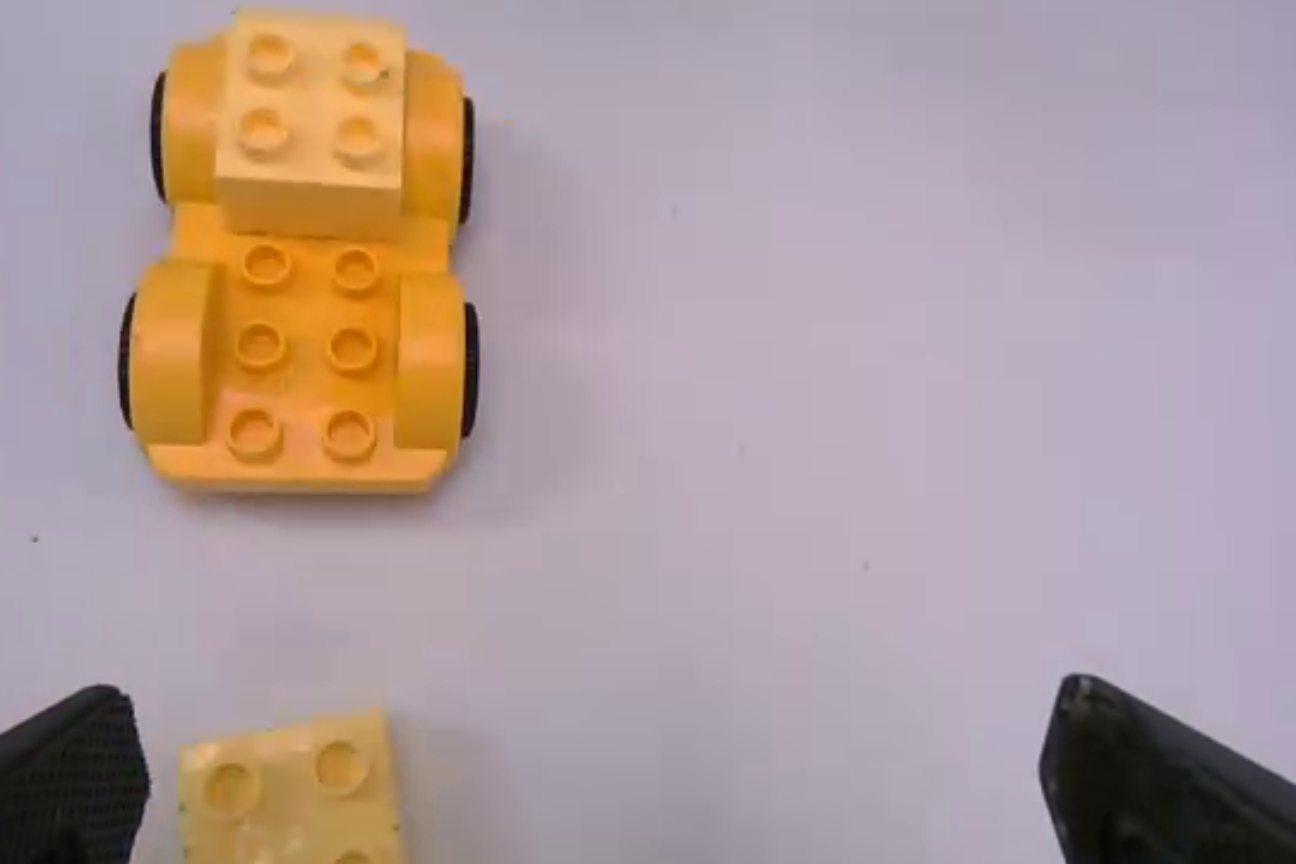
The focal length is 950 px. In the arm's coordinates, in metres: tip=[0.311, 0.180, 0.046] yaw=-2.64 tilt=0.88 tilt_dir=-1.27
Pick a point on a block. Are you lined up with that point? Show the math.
Block: pixel (301, 836)
Going straight down, the gripper lands at: (484, 760)
Offset right in the picture ≈ -0.030 m
Offset up in the picture ≈ -0.011 m
Picture right, in the arm's axes = (cos(yaw), sin(yaw)) = (cos(-2.64), sin(-2.64)) = (-0.877, -0.481)
Picture up, in the arm's axes = (-sin(yaw), cos(yaw)) = (0.481, -0.877)
Move = offset right · picture right + offset up · picture up = -0.030 · (-0.877, -0.481) + (-0.011) · (0.481, -0.877) = (0.021, 0.024) m
Target = tip + move = (0.311, 0.180) + (0.021, 0.024) = (0.332, 0.204) m
Length of the move = √(0.021² + 0.024²) = 0.032 m
Lined up (within 0.02 m)? 0.032 ≥ 0.02, so no
